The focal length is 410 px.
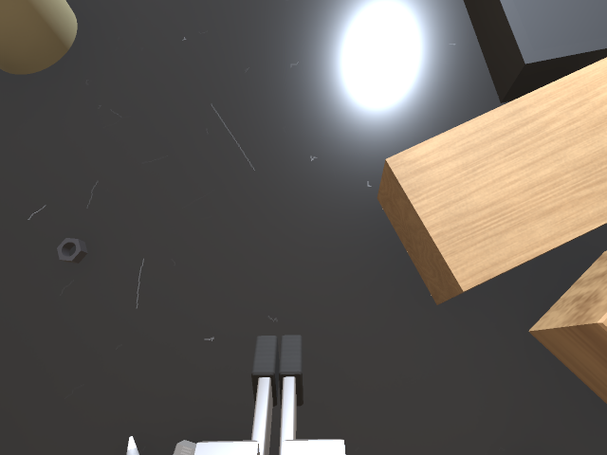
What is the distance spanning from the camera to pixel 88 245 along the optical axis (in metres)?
0.178

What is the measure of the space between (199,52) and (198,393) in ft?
0.519

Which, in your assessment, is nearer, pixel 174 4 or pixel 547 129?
pixel 547 129

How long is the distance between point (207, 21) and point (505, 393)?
0.702 feet

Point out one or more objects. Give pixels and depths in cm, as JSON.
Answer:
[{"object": "nut", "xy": [66, 248], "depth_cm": 17.6}, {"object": "block", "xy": [503, 185], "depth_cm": 13.1}]

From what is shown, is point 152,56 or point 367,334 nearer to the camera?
point 367,334

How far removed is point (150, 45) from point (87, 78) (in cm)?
3.5

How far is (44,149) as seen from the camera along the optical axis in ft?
0.638

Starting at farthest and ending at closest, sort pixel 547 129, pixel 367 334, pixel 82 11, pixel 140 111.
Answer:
pixel 82 11 → pixel 140 111 → pixel 367 334 → pixel 547 129

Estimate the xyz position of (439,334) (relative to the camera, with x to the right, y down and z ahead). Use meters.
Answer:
(0.051, 0.040, 0.154)

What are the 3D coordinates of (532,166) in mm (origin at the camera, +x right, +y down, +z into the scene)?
(74, -20, 132)

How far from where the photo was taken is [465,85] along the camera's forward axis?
0.603 feet

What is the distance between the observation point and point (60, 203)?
0.607ft

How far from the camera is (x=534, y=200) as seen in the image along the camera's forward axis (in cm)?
12.9

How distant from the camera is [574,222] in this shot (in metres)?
0.125

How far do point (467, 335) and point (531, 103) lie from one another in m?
0.085

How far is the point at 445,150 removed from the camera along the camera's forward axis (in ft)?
0.448

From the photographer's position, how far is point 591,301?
125 mm
